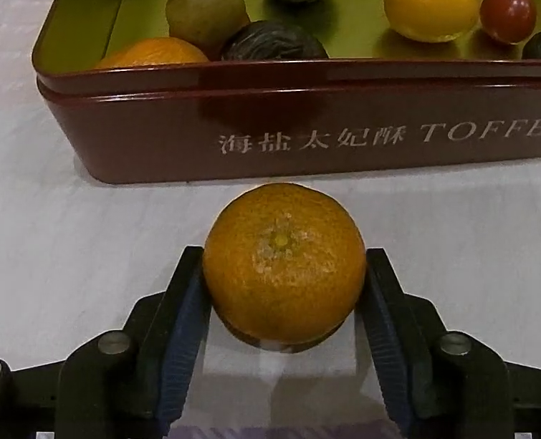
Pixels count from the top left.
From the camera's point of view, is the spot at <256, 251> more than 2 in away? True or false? True
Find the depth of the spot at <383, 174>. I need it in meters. Around 0.146 m
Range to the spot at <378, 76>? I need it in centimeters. Around 10.6 cm
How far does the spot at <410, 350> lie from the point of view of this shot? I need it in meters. Around 0.080 m
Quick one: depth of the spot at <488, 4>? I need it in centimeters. Around 16.2 cm
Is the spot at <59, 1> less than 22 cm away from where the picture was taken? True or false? True
